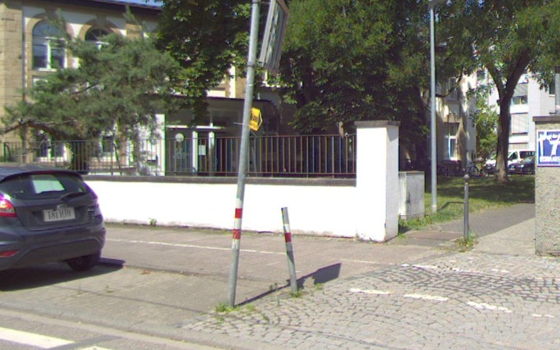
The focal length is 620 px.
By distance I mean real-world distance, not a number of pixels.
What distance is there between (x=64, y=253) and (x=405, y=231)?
5180 mm

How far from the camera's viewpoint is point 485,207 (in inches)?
556

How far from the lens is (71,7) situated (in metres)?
28.4

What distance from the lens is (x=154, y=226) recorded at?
13.0 meters

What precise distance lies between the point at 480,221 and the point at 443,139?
89.8 feet

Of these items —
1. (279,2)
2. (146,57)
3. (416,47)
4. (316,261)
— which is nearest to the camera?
(279,2)

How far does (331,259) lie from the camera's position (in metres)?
8.66

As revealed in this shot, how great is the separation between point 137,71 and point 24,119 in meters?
3.70

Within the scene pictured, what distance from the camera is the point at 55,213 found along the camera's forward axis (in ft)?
28.1

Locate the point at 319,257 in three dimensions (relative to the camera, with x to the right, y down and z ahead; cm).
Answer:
(58, 112, 875)

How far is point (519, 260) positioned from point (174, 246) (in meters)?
5.45

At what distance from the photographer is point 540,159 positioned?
328 inches

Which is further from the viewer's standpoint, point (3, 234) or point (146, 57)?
point (146, 57)

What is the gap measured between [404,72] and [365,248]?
8676 mm

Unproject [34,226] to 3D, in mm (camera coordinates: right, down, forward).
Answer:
(-2880, 593, 8225)

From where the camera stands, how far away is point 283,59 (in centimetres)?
2453

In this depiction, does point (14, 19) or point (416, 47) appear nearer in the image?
point (416, 47)

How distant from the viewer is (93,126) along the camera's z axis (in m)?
22.3

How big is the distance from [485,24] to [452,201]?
4441 mm

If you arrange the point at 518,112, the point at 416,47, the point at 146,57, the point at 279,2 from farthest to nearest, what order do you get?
the point at 518,112 → the point at 146,57 → the point at 416,47 → the point at 279,2

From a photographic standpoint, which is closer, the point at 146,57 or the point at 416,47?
the point at 416,47

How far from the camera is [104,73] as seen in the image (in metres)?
22.5

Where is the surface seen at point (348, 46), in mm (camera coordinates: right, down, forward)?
(1945, -3493, 17337)
